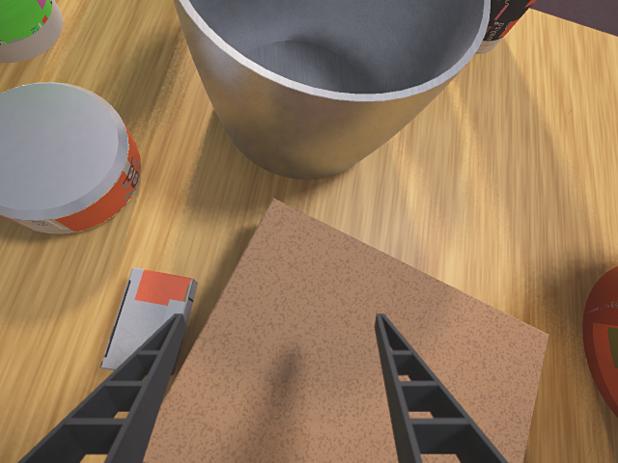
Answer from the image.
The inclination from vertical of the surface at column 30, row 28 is 0 degrees.
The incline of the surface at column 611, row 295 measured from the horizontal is 76 degrees.
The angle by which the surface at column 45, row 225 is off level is 90 degrees.
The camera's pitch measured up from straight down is 19 degrees.
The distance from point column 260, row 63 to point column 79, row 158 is 14.6 centimeters.
